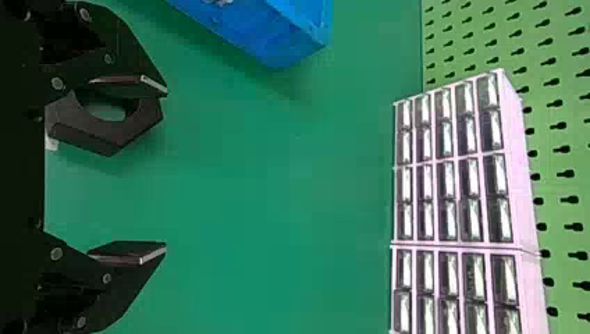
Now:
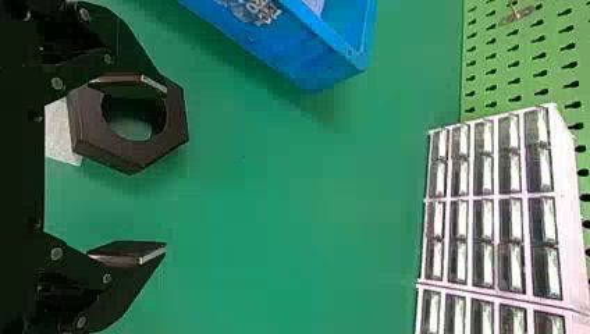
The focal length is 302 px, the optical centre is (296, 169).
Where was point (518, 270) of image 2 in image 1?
[476, 222]
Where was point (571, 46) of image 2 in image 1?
[516, 16]
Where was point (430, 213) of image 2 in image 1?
[399, 179]
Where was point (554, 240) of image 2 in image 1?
[505, 191]
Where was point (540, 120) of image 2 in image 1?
[490, 85]
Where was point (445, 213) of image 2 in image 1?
[412, 178]
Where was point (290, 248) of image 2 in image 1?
[269, 218]
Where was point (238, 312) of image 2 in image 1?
[226, 279]
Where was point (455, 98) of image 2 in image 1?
[417, 70]
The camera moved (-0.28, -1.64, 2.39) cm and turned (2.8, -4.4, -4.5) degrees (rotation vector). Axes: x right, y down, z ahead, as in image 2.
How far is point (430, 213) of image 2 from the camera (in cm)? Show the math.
Match in image 1: (399, 179)
Lens distortion: small
Corrected for the turn = (399, 179) rotated by (-2.8, 4.4, 4.5) degrees = (424, 204)
Parallax in y = 204 − 213 = -9 px, too small to triangulate
Depth ≈ 60.0 cm
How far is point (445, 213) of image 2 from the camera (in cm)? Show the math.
Match in image 1: (412, 178)
Lens distortion: small
Corrected for the turn = (412, 178) rotated by (-2.8, 4.4, 4.5) degrees = (438, 204)
Parallax in y = 204 − 213 = -9 px, too small to triangulate
Depth ≈ 57.8 cm
